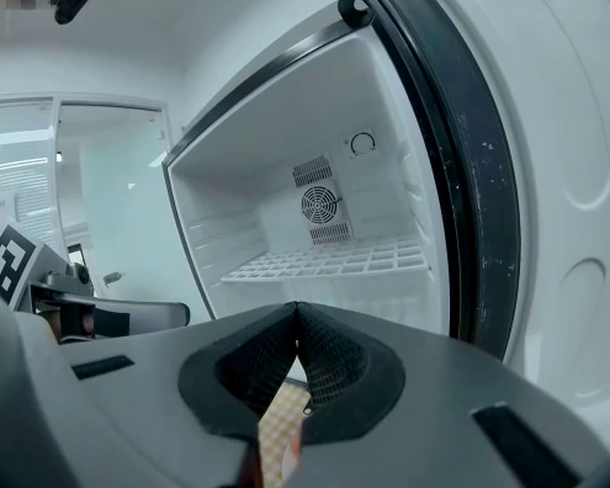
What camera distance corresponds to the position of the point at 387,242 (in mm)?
287

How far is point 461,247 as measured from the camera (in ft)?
0.327

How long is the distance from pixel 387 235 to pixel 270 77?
314 mm

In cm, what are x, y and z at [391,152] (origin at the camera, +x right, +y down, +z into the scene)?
(15.7, -16.0, 29.1)

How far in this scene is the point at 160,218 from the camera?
1.238 metres

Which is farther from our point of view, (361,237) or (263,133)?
(361,237)

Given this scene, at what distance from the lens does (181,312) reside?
0.140 metres

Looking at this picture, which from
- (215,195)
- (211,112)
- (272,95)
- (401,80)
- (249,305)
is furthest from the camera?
(249,305)

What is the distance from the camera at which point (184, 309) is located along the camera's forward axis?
0.471ft

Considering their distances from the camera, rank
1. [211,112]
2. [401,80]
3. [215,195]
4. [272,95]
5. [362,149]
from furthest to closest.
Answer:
1. [215,195]
2. [362,149]
3. [211,112]
4. [272,95]
5. [401,80]

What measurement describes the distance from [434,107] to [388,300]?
15.19 inches

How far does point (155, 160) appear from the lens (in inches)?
46.63

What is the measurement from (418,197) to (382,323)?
0.417ft

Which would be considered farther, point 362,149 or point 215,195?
point 215,195

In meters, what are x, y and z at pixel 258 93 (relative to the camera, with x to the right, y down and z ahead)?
(-0.051, -0.163, 0.159)

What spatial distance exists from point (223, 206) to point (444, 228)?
389mm

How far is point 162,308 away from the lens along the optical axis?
0.411 feet

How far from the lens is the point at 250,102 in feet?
0.562

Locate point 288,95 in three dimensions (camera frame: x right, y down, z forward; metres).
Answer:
(-0.018, -0.173, 0.175)

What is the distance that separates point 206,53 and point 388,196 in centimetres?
197.5

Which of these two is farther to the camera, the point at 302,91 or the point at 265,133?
the point at 265,133

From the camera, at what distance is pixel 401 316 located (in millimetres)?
347

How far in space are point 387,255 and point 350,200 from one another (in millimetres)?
160
